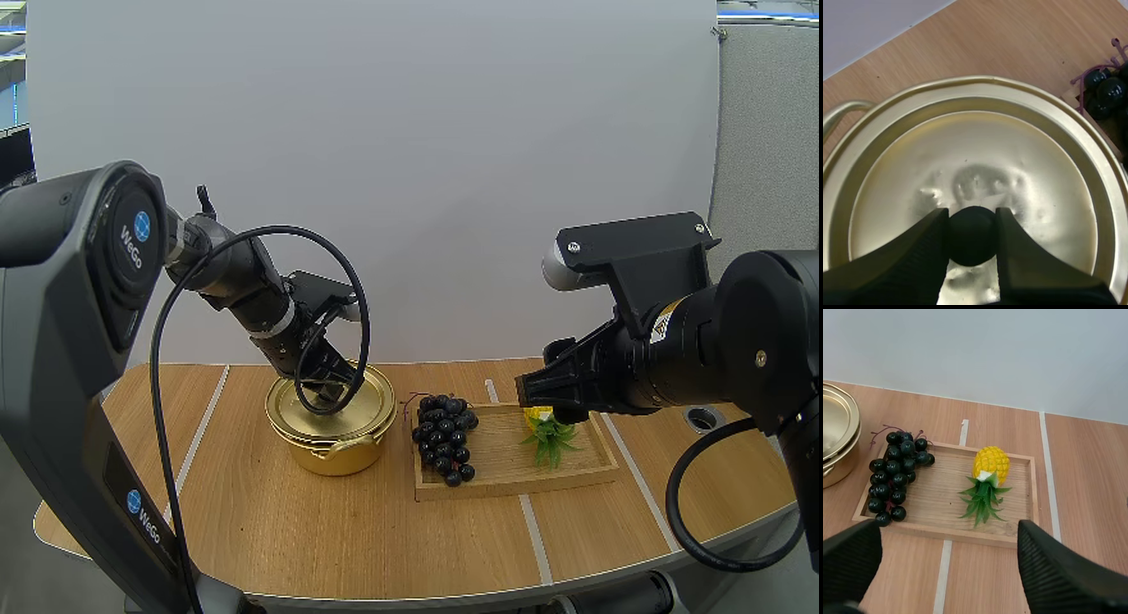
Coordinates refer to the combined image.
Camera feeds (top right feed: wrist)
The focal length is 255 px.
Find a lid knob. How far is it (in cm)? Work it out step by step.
Position in the image: (973, 245)
Edges: (973, 206), (973, 266)
Size in the image = 266 - 206 = 60 px
Actual size ≈ 2.7 cm
Distance from the camera = focal length × actual size / size in the image = 255 × 2.7 / 60 = 11.5 cm
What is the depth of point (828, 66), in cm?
23.4
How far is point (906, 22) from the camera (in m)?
0.24
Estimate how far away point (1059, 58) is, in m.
0.24
